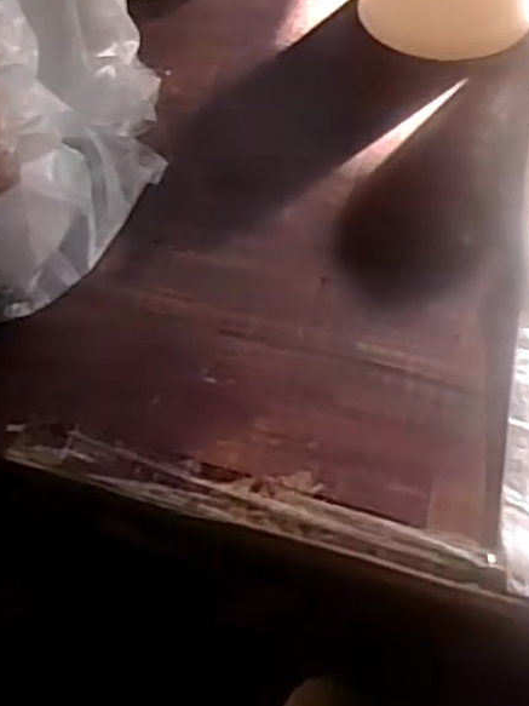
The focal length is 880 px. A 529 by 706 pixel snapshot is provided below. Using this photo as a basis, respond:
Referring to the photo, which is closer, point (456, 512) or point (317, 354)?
point (456, 512)

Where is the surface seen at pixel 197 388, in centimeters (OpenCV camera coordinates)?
(-3.7, 1.8, 47.9)

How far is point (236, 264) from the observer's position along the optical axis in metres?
0.53

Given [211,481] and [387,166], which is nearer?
[211,481]

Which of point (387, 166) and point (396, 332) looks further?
point (387, 166)

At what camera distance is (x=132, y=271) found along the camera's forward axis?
0.53m

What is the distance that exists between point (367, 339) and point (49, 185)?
0.20m

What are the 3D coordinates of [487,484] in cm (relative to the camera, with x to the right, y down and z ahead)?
(10.6, 6.2, 44.2)

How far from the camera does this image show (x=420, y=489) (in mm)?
446

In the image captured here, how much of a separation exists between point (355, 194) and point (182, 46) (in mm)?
201

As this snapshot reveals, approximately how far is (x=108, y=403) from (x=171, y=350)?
4.7 cm

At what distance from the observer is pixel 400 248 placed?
53.8cm

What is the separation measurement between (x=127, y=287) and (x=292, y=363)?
111mm

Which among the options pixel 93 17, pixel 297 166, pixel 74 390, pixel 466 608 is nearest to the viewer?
pixel 466 608

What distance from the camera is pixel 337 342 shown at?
1.629 ft

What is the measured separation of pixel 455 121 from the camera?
0.60 meters

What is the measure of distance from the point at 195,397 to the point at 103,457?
0.192 feet

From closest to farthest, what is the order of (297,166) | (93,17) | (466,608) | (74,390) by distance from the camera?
(466,608)
(74,390)
(93,17)
(297,166)

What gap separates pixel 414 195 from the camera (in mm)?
560

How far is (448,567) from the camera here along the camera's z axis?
0.42 meters

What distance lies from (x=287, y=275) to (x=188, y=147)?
5.23 inches

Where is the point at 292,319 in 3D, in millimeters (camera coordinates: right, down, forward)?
(15, -20, 505)

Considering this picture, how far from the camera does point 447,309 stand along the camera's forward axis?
51.0 cm
